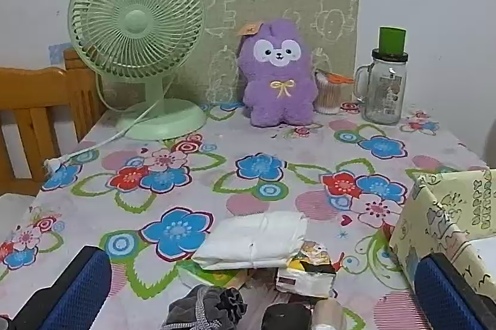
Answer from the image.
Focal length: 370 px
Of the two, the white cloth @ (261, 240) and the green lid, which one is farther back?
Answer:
The green lid
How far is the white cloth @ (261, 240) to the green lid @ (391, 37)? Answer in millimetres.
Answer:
Approximately 507 mm
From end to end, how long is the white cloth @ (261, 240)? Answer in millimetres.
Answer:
Approximately 89 mm
